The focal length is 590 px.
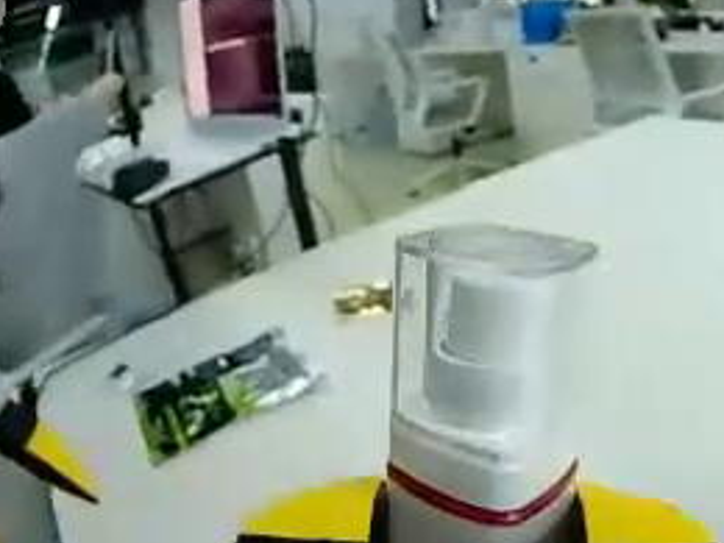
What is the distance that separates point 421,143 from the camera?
10.165 feet

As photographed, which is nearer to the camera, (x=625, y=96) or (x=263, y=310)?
(x=263, y=310)

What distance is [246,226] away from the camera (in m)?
2.213

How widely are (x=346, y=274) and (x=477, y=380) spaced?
571 millimetres

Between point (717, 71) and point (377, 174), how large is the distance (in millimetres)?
2007

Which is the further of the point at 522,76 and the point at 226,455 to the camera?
the point at 522,76

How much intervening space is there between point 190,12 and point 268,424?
0.771m

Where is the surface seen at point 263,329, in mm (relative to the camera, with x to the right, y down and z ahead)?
(-97, 57, 569)

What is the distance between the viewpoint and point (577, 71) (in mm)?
2465

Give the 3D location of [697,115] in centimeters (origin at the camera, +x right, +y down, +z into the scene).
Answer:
(113.3, -52.5, 172.3)

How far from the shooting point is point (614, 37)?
177.2 cm

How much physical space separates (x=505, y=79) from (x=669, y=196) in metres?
2.507

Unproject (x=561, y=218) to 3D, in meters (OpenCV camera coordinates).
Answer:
(0.237, -0.062, 0.673)

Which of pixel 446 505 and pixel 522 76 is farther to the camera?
pixel 522 76

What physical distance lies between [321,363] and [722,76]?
2.331 meters

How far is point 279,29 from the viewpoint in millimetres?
739

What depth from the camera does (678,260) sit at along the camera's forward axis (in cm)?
52.0

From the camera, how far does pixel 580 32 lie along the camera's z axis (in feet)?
6.318

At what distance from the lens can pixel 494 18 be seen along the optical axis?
3.117 meters

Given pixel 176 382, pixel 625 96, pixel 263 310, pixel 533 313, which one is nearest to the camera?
pixel 533 313

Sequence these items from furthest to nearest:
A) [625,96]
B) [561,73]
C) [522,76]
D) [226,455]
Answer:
1. [522,76]
2. [561,73]
3. [625,96]
4. [226,455]

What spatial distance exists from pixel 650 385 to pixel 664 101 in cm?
166.7

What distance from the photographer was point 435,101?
9.798 feet
